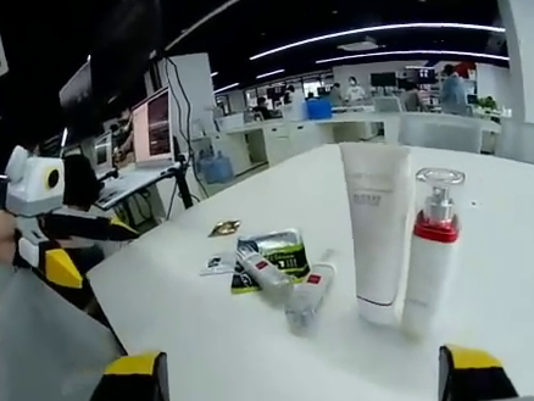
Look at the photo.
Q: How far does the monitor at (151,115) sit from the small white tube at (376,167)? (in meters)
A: 0.778 meters.
